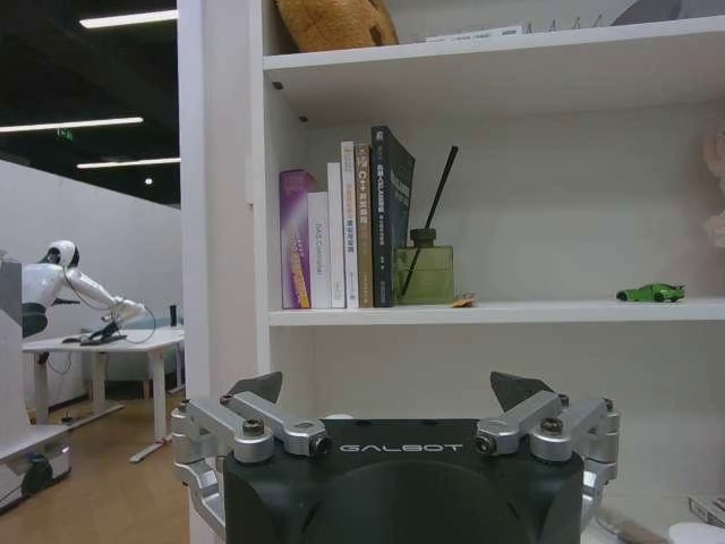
### If I'm looking through this camera, how far away is the tiny green car @ <651, 292>? Use centimetres.
About 60cm.

### Kindly provide the distance between the tiny green car @ <651, 292> and the spot at pixel <383, 186>. Use centimetres.
About 39cm.

### Range to the spot at pixel <77, 354>? Use centimetres.
About 408cm.

### How far away from the viewer does the spot at pixel <101, 210> sit? Use centimetres.
About 444cm.

